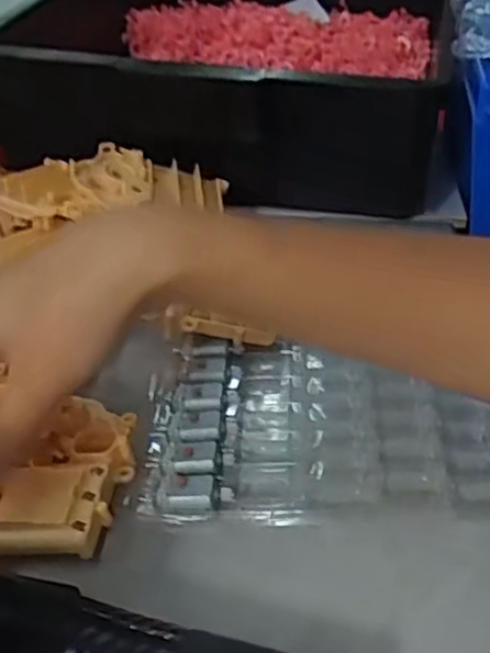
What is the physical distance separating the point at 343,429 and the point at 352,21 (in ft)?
2.275

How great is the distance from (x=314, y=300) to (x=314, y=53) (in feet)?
2.139

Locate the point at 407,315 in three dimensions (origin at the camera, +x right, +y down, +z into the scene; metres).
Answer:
(0.064, -0.004, 0.276)

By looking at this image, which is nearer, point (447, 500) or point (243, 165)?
point (447, 500)

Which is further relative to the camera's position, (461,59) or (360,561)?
(461,59)

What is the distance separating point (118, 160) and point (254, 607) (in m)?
0.341

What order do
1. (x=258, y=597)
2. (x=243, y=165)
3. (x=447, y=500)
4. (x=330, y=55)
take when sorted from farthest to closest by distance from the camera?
(x=330, y=55), (x=243, y=165), (x=447, y=500), (x=258, y=597)

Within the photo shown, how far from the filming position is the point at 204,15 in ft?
3.026

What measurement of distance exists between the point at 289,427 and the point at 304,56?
1.905 feet

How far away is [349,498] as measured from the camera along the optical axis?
33.9 centimetres

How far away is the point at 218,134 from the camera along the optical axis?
536 mm

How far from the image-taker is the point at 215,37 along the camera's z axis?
88.2cm

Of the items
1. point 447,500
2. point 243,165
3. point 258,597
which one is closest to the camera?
point 258,597

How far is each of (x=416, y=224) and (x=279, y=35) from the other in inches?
15.77

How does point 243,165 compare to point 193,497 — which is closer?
point 193,497

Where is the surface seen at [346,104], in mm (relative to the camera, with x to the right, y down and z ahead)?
(70, -147, 503)

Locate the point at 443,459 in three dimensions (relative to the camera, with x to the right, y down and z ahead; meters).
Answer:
(0.105, 0.070, 0.360)

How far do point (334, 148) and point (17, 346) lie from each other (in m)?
0.318

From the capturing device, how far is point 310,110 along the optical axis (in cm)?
51.2

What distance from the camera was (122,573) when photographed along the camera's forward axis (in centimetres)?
31.2

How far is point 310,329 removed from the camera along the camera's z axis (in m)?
0.282

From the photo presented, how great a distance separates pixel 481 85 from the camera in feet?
1.566

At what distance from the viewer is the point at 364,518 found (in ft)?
1.079
